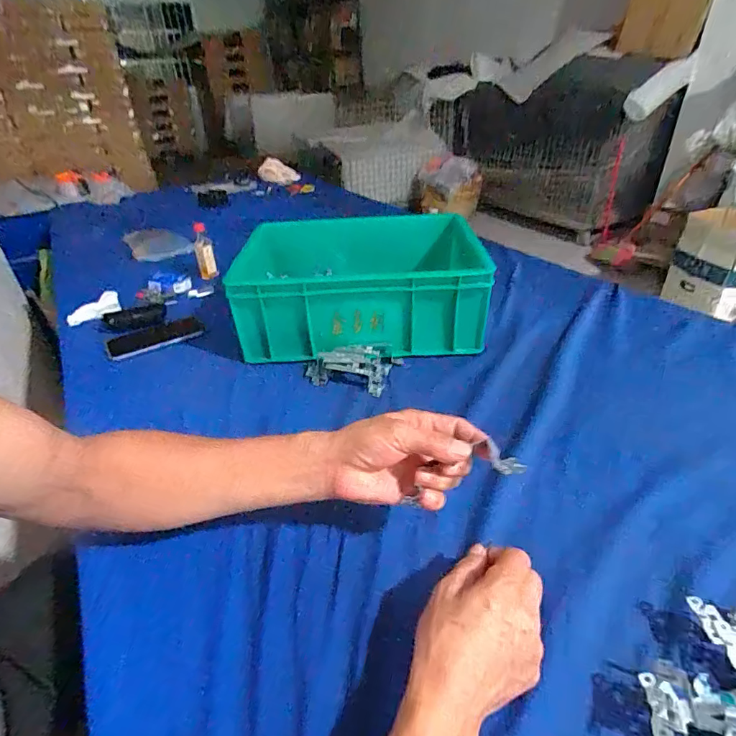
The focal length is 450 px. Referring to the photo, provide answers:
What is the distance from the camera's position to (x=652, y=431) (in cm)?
57.2

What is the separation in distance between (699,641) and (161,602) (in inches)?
18.20

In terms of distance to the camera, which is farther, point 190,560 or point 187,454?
point 190,560

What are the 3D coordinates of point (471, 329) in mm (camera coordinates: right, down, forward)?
(163, -60, 699)

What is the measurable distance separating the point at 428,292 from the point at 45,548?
585 mm

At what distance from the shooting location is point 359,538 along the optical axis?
45.0 centimetres

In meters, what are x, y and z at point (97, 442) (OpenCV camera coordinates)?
(-0.237, 0.065, 0.391)

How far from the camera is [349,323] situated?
0.689m

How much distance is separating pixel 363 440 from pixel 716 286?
2109mm

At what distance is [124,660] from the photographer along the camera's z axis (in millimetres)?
384

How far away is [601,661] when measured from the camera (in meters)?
0.349

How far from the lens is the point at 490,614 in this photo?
1.024 ft

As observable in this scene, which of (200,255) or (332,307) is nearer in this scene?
(332,307)

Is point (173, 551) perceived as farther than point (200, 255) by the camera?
No

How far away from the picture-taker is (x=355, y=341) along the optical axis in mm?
705

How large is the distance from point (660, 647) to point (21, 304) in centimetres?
176.2

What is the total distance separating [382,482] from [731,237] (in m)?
2.046

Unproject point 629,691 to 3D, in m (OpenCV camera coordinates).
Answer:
(0.193, 0.238, 0.328)

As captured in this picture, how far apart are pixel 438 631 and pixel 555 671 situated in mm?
112

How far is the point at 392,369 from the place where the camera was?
707mm

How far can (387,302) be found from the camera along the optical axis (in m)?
0.666

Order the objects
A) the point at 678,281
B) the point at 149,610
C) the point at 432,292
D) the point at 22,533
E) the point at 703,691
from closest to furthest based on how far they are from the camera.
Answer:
the point at 703,691 → the point at 149,610 → the point at 22,533 → the point at 432,292 → the point at 678,281

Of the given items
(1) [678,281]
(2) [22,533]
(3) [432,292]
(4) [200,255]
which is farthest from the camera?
(1) [678,281]
